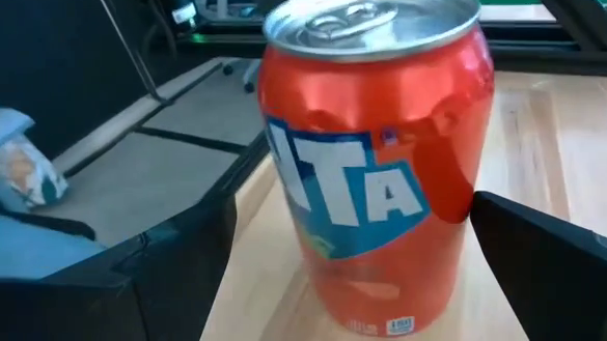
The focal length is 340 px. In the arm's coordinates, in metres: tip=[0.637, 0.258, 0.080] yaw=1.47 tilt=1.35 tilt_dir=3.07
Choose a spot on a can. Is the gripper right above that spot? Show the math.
Can: pixel (379, 144)
Spot straight below the gripper: (362, 207)
Offset right in the image ≈ 0.005 m
Offset up in the image ≈ -0.014 m (as if seen from straight overhead; perspective puts the point's pixel above the landing spot)
Image right, in the arm's axes = (cos(yaw), sin(yaw)) = (cos(1.47), sin(1.47)) = (0.101, 0.995)
Image up, in the arm's axes = (-sin(yaw), cos(yaw)) = (-0.995, 0.101)
Move = offset right × image right + offset up × image up = 0.005 × (0.101, 0.995) + (-0.014) × (-0.995, 0.101) = (0.014, 0.004) m
Target = tip + move = (0.637, 0.258) + (0.014, 0.004) = (0.651, 0.262) m
Length of the move = √(0.014² + 0.004²) = 0.015 m
Lined up (within 0.02 m)? 0.015 < 0.02, so yes
